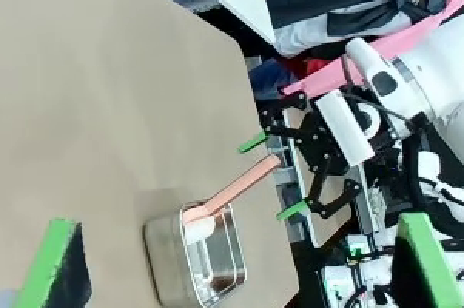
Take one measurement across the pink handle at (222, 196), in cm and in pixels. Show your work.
Real span ≈ 13.7 cm
Opposite edges: (183, 223), (279, 158)
Apparent span = √((279 − 183)² + (223 − 158)²) = 116 px
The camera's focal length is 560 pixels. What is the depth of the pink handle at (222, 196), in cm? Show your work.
Depth = focal length × real span ÷ apparent span = 560 × 13.7 ÷ 116 = 66.1 cm
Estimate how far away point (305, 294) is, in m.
1.97
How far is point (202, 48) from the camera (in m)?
1.04
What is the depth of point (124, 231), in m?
0.59
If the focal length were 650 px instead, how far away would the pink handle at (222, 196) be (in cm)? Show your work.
Depth = focal length × real span ÷ apparent span = 650 × 13.7 ÷ 116 = 76.8 cm
